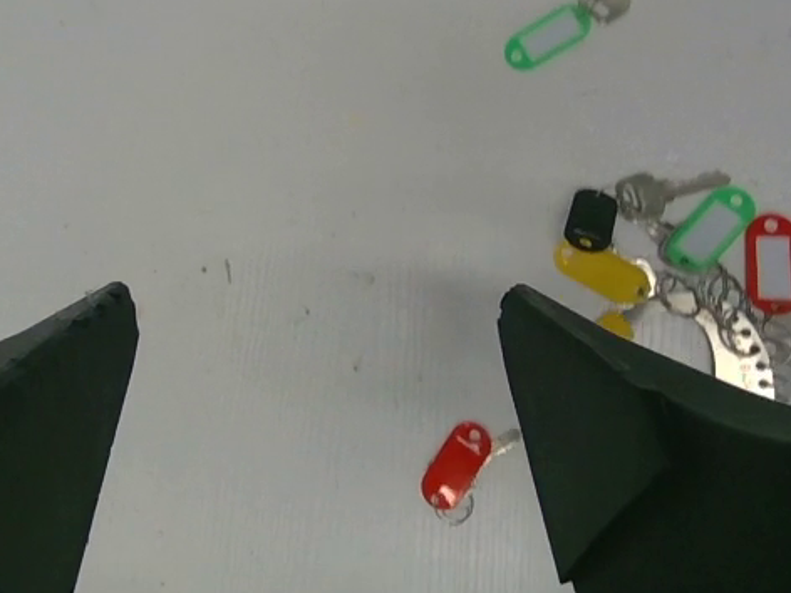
Operator: Would telling the robot to swing its gripper rightward in the camera frame send it away from it or toward it, with respect to the green-tag key near (548,36)?
Robot: toward it
Operator: From the camera's perspective, should a hand pushing the green-tag key near (548,36) sideways toward the gripper start on its right or left side?
Robot: right
